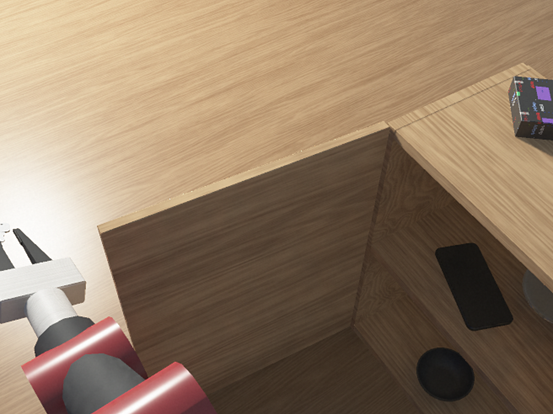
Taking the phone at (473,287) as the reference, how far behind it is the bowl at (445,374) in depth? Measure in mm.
approx. 181mm
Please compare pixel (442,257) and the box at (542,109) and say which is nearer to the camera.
the box at (542,109)
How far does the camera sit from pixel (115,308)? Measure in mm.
approx. 1268mm
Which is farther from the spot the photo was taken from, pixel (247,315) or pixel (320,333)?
pixel (320,333)
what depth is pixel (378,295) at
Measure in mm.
approx. 1200mm
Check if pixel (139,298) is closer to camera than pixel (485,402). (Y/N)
Y
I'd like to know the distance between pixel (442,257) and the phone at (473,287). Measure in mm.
approx. 65mm
